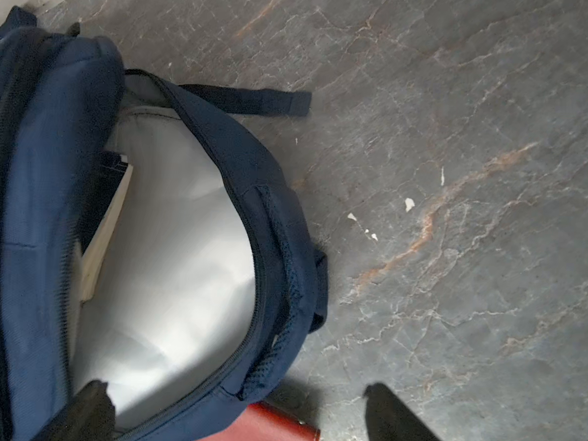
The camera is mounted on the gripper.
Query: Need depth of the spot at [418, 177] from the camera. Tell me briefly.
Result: From where the picture was taken, the spot at [418, 177] is about 30.8 centimetres away.
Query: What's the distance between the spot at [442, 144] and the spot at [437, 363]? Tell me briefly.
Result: Straight-line distance, the spot at [442, 144] to the spot at [437, 363]: 16.8 centimetres.
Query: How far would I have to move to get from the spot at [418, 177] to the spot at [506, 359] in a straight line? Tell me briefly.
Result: The spot at [506, 359] lies at a distance from the spot at [418, 177] of about 14.5 centimetres.
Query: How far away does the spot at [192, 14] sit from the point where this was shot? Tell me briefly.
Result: The distance between the lens and the spot at [192, 14] is 36.5 centimetres.
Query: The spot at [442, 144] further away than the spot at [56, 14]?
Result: No.
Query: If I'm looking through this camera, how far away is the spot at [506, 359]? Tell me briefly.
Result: The spot at [506, 359] has a depth from the camera of 28.5 centimetres.
